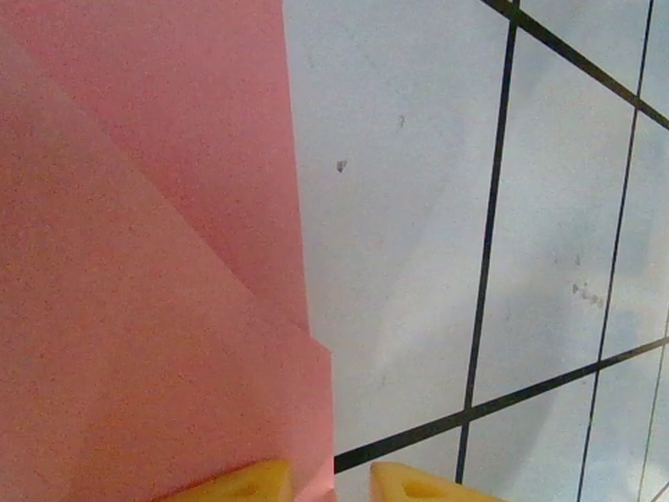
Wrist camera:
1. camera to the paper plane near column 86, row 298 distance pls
approximately 6.3 centimetres
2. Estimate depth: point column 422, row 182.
approximately 11.6 centimetres
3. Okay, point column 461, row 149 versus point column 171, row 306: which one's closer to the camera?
point column 171, row 306
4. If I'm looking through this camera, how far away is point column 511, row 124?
approximately 14.1 centimetres
